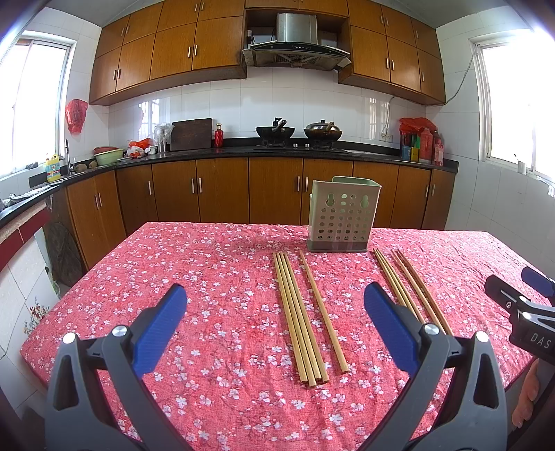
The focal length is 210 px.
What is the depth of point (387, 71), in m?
1.303
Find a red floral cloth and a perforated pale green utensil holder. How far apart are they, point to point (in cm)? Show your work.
Red floral cloth: pixel (224, 381), depth ≈ 16.6 cm
Perforated pale green utensil holder: pixel (343, 204), depth ≈ 37.8 cm
Difference in the image plane ≈ 26.2 cm
Depth difference = 37.8 - 16.6 = 21.2 cm
Distance = sqrt(difference in the image plane^2 + depth difference^2) = sqrt(26.2^2 + 21.2^2) = 33.7 cm
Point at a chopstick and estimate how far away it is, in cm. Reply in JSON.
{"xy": [332, 334], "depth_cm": 22.4}
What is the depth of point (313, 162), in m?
1.420
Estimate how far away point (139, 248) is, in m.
0.396
